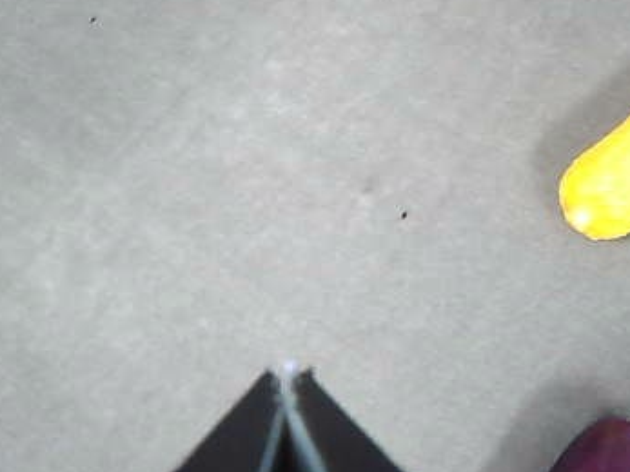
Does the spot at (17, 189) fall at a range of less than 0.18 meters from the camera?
no
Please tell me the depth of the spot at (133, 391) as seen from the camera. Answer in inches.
15.7
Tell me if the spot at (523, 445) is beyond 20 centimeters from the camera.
yes
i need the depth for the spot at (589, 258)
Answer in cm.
42.8
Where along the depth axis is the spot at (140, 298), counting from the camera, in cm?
41.5
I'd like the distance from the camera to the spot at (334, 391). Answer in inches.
15.8
